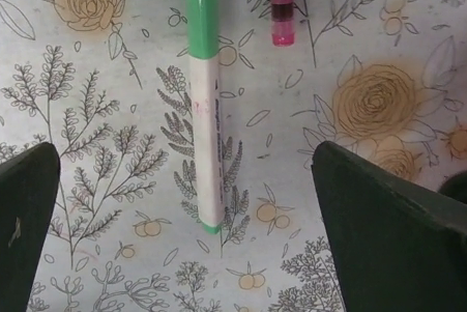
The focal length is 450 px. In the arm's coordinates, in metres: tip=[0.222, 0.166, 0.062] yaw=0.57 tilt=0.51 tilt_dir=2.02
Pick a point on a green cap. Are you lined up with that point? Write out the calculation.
Green cap: pixel (203, 9)
Going straight down, the gripper lands at: (177, 89)
Gap right in the picture ≈ 0.011 m
Gap up in the picture ≈ 0.037 m
Picture right, in the arm's axes = (cos(yaw), sin(yaw)) = (cos(0.57), sin(0.57)) = (0.842, 0.540)
Picture up, in the arm's axes = (-sin(yaw), cos(yaw)) = (-0.540, 0.842)
Move = gap right × picture right + gap up × picture up = 0.011 × (0.842, 0.540) + 0.037 × (-0.540, 0.842) = (-0.011, 0.037) m
New position = tip + move = (0.222, 0.166) + (-0.011, 0.037) = (0.211, 0.203) m
Distance to move = √((-0.011)² + 0.037²) = 0.039 m
Lined up (within 0.02 m)? 0.039 ≥ 0.02, so no
